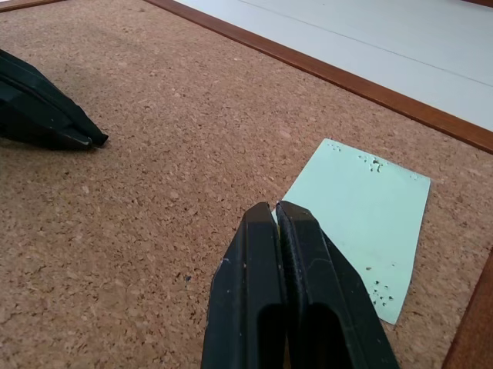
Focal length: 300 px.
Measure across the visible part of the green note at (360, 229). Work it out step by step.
Real span ~ 5.1 cm
Edges: (284, 197), (414, 252)
Span in pixels = sqrt((414 - 284)**2 + (252 - 197)**2) = 141 px
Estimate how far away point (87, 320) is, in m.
0.09
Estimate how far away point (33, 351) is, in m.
0.08
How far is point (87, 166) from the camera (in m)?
0.13
